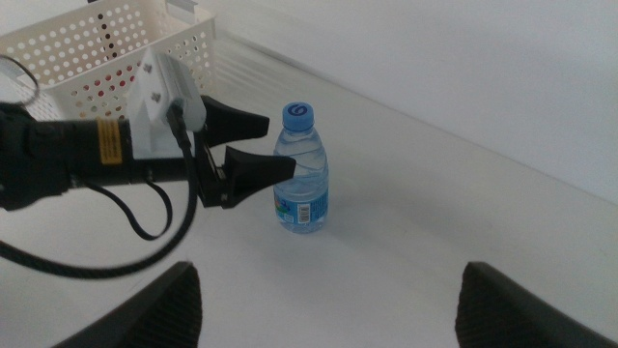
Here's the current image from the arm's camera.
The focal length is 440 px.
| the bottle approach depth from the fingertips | 31.9 centimeters |
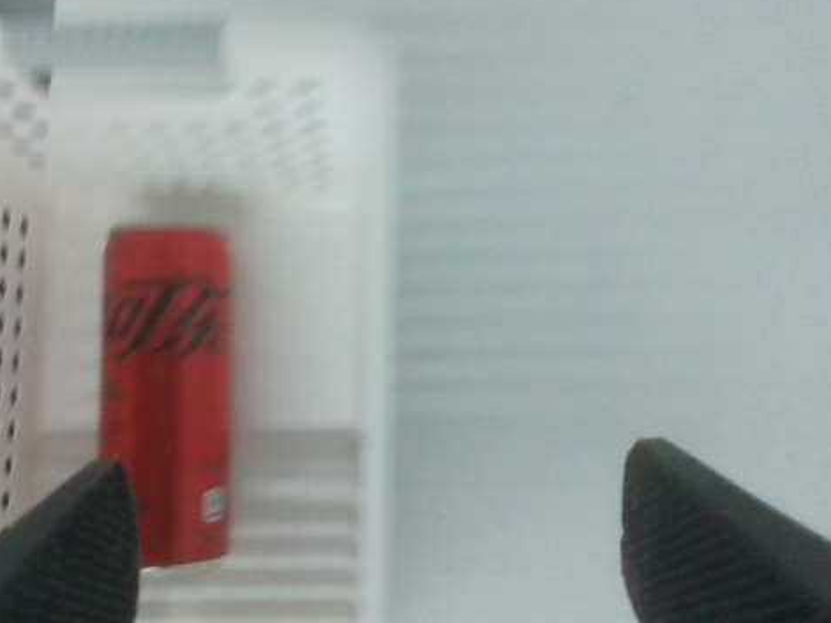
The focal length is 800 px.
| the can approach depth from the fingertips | 16.7 centimeters |
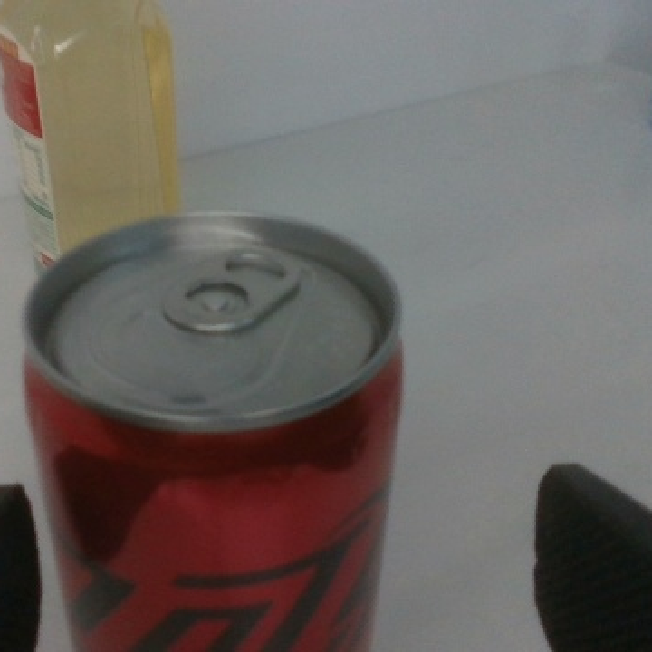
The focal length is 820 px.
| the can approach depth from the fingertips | 1.2 centimeters |
